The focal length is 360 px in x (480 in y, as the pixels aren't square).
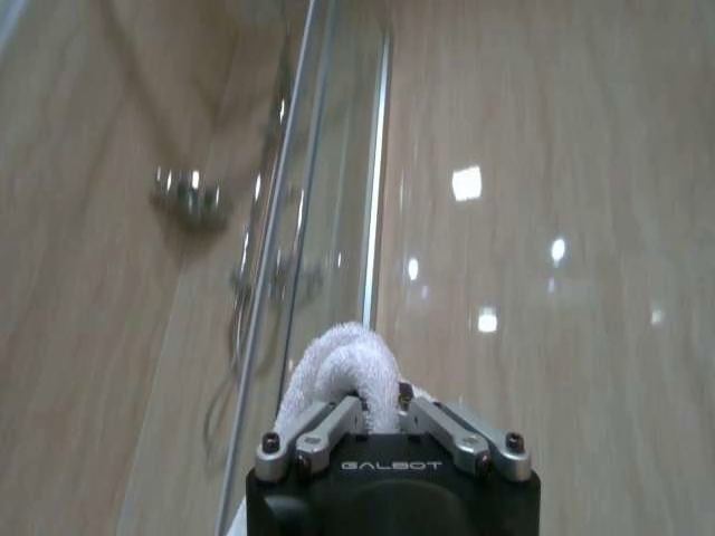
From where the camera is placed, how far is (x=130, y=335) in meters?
1.234

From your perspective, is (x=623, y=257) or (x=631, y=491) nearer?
(x=631, y=491)

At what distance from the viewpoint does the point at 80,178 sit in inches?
43.46

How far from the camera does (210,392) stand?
1186 mm

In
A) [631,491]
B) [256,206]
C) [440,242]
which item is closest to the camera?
[631,491]

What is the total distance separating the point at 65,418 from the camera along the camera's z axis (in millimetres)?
1044

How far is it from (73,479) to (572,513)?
4.319 feet

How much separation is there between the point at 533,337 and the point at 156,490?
3.793ft

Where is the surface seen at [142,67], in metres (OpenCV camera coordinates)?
(-0.808, -0.576, 1.331)

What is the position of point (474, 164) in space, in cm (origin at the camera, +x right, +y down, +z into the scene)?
(34.8, -25.4, 111.0)

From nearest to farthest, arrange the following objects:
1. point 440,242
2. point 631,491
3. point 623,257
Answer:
1. point 631,491
2. point 623,257
3. point 440,242

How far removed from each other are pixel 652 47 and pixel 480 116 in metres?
0.475

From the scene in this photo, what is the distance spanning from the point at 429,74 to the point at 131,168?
1.082 meters

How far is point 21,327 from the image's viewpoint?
96.1cm

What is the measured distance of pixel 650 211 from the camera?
885mm

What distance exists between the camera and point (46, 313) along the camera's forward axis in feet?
3.326

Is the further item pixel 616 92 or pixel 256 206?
pixel 256 206

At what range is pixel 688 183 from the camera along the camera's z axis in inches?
34.35

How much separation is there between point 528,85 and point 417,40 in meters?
0.451

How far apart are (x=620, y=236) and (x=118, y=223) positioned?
4.901ft

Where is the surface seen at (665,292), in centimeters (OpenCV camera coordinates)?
(69.6, 2.9, 82.2)

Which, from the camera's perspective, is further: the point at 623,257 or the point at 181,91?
the point at 181,91

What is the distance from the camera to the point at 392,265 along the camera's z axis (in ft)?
3.618
